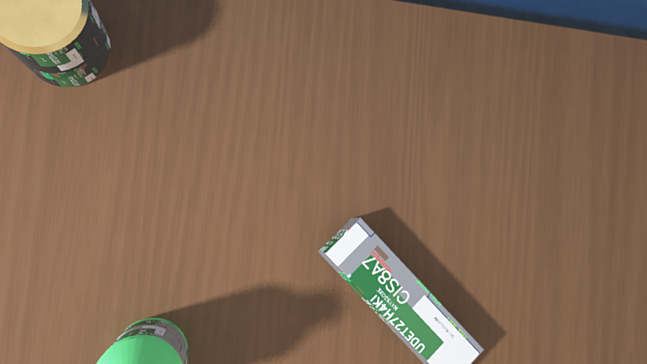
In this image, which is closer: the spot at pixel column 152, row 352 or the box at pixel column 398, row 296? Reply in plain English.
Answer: The spot at pixel column 152, row 352 is closer.
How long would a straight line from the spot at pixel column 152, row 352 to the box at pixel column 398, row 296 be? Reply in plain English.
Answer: Approximately 22 cm.
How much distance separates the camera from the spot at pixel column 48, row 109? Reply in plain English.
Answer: 54 cm.
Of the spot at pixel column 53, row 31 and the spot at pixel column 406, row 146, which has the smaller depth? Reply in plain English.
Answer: The spot at pixel column 53, row 31, I think.
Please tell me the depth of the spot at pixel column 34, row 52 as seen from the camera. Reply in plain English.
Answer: Around 44 cm.
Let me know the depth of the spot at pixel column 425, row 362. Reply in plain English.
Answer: About 57 cm from the camera.
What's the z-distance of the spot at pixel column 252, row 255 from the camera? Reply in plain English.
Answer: That's 56 cm.
